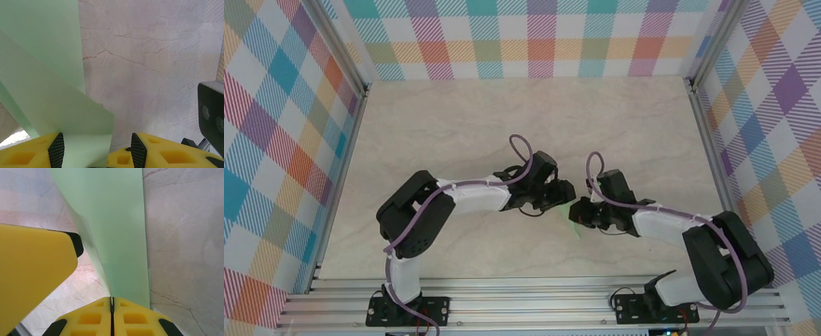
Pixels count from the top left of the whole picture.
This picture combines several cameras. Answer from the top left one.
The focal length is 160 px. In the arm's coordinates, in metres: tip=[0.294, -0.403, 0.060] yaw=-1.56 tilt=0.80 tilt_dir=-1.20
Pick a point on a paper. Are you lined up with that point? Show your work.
Paper: at (28, 62)
Going straight down, the gripper lands at: (77, 129)
Offset right in the image ≈ -0.021 m
Offset up in the image ≈ 0.044 m
Image right, in the arm's axes = (cos(yaw), sin(yaw)) = (cos(-1.56), sin(-1.56)) = (0.011, -1.000)
Image up, in the arm's axes = (-sin(yaw), cos(yaw)) = (1.000, 0.011)
Move = offset right × image right + offset up × image up = -0.021 × (0.011, -1.000) + 0.044 × (1.000, 0.011) = (0.044, 0.021) m
Target = tip + move = (0.294, -0.403) + (0.044, 0.021) = (0.338, -0.382) m
Length of the move = √(0.044² + 0.021²) = 0.049 m
Lined up (within 0.02 m)? 0.049 ≥ 0.02, so no
